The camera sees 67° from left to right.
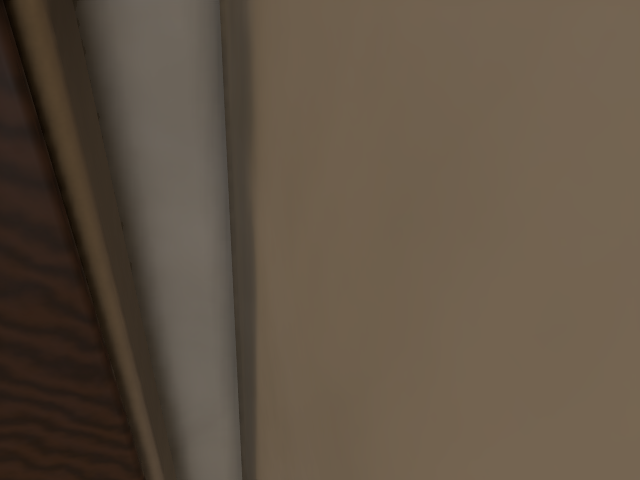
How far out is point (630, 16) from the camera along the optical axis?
3.33 inches

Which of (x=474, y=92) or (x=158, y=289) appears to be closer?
(x=474, y=92)

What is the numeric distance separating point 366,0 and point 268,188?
247mm

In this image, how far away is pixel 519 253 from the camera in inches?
4.72

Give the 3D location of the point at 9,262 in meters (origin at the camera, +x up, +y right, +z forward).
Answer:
(-0.020, -0.273, 0.427)

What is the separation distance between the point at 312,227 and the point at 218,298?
1.903 feet

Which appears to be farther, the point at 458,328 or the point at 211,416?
the point at 211,416

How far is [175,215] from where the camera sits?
0.716m

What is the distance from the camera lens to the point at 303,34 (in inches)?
10.51

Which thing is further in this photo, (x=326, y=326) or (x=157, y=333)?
(x=157, y=333)

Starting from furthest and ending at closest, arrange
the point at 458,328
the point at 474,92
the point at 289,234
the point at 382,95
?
the point at 289,234 > the point at 382,95 > the point at 458,328 > the point at 474,92

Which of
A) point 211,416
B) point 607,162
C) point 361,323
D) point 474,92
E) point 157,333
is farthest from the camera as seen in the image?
point 211,416

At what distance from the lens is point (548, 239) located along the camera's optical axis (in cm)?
11.0

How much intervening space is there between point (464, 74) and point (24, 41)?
0.354m

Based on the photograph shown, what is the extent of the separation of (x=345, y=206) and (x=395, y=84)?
0.254 feet

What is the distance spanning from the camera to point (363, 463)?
0.261m

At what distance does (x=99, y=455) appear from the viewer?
63.4cm

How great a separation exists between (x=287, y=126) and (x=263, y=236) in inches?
6.60

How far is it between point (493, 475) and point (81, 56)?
20.66 inches

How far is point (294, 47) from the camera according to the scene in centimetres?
28.7

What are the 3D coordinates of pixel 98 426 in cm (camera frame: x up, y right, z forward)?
(-22.9, -27.2, 59.8)

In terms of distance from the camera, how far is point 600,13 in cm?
9.0

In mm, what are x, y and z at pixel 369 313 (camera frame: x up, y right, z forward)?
(-34, 23, 224)
